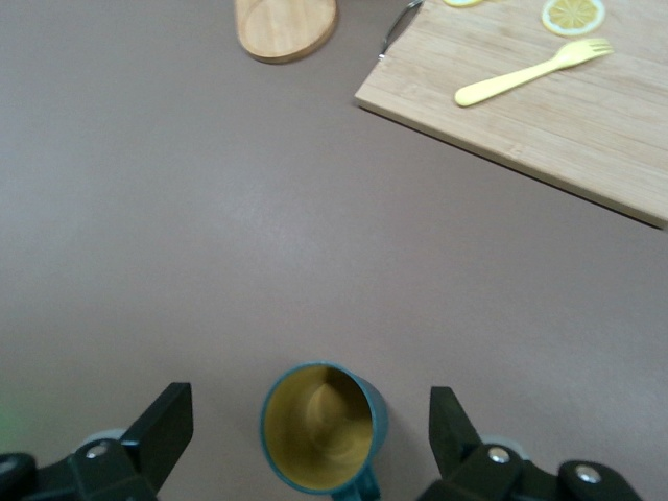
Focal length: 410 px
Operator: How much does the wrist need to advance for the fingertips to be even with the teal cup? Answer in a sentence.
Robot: The forward distance from the fingertips along the approach axis to the teal cup is 0.19 meters.
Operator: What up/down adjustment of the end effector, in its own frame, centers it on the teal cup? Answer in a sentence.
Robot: For the arm to point straight at the teal cup, its up/down shift in the gripper's own frame is 0.10 meters down.
